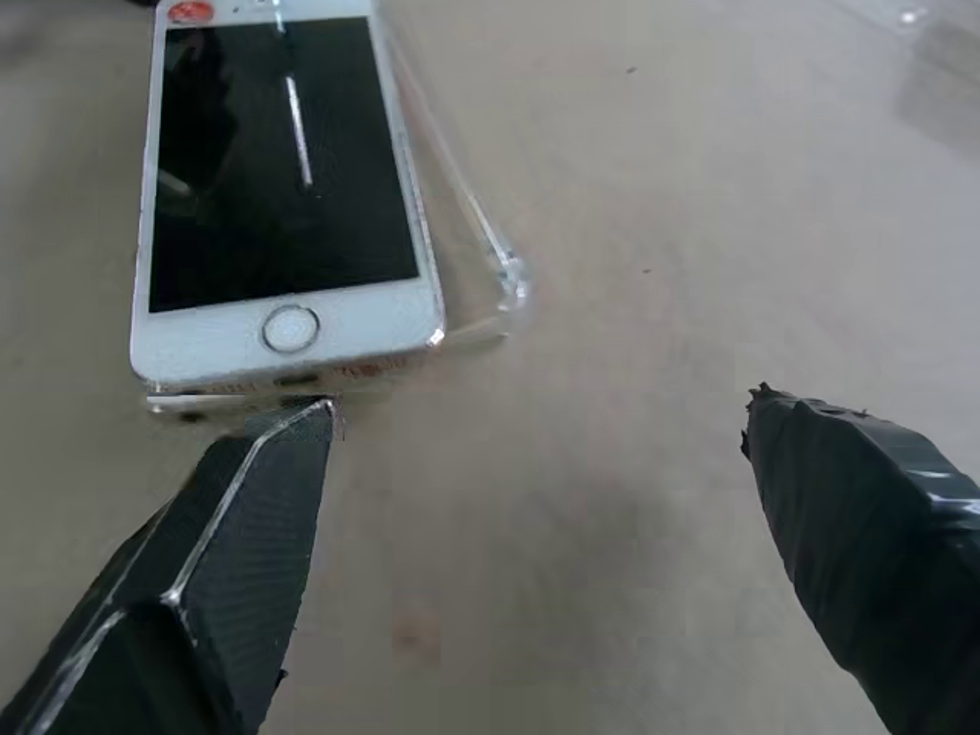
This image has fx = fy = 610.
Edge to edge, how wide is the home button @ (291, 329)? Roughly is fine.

10 mm

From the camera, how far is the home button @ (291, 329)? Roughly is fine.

110 mm

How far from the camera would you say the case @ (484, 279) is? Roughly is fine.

135 mm

